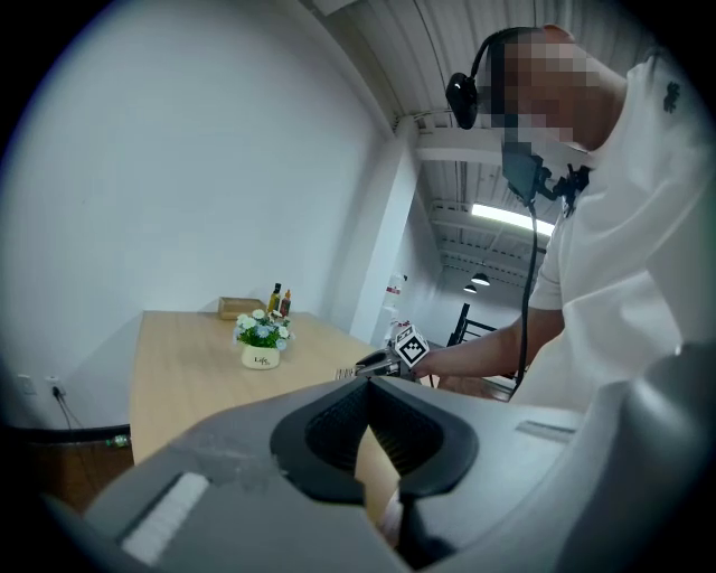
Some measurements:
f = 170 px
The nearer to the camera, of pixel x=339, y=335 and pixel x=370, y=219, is pixel x=339, y=335.
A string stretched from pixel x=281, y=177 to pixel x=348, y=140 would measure sixty-eight centimetres.
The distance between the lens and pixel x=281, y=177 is eighty-three centimetres.
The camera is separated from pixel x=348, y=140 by one hundred eight centimetres.
